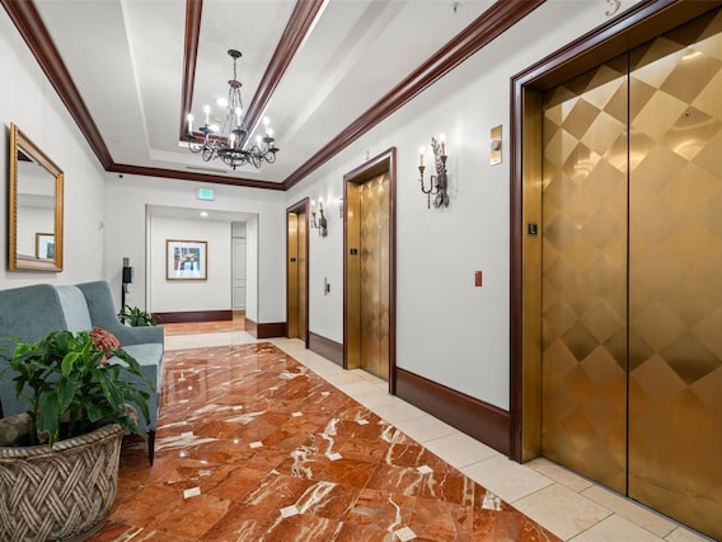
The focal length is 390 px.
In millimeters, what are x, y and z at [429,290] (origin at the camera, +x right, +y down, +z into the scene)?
(644, 184, 3620)

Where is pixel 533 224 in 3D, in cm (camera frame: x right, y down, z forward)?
(121, -33, 267)

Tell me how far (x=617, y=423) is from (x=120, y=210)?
7.82 meters

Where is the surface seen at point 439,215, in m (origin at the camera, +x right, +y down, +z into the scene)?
(0.71, -0.50, 3.46)

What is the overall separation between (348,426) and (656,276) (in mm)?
2498

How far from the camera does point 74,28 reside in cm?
307

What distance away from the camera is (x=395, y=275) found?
13.6 feet

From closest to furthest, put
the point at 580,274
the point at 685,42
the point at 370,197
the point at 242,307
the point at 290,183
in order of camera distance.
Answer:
the point at 685,42 → the point at 580,274 → the point at 370,197 → the point at 290,183 → the point at 242,307

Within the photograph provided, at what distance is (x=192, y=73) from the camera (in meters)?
4.19

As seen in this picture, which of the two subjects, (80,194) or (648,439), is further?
(80,194)

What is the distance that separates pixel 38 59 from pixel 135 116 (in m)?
1.59

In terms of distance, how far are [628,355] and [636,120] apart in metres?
1.36

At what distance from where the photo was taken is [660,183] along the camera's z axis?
6.72 feet

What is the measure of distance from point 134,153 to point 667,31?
675cm

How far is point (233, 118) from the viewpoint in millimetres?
5298

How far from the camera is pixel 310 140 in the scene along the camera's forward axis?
549 cm

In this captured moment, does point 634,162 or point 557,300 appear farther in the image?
point 557,300

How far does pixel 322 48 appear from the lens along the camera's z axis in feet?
11.6

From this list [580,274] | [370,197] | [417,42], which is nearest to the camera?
[580,274]

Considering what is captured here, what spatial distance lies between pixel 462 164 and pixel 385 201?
162 centimetres

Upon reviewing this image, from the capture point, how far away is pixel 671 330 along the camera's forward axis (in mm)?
2001

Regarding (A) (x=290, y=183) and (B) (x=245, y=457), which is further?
(A) (x=290, y=183)

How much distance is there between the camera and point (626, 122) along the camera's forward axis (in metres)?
2.21
